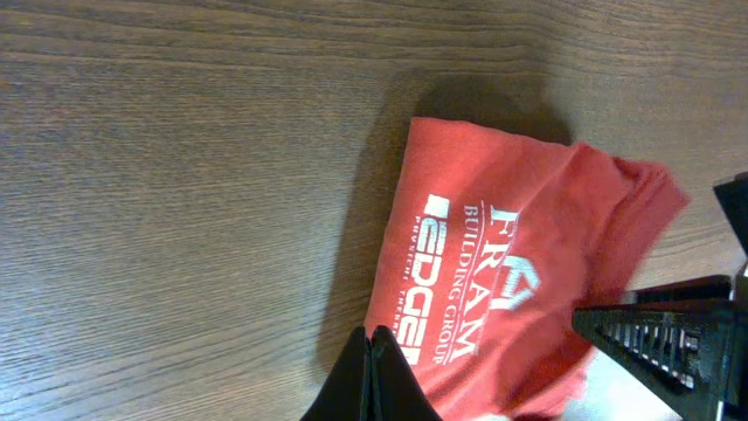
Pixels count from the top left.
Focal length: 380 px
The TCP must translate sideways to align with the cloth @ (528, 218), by 10 centimetres right.
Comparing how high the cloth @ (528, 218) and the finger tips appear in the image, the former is higher.
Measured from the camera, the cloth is 25 centimetres away.
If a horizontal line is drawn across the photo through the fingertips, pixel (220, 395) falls below it.
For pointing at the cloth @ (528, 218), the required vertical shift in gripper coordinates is down.
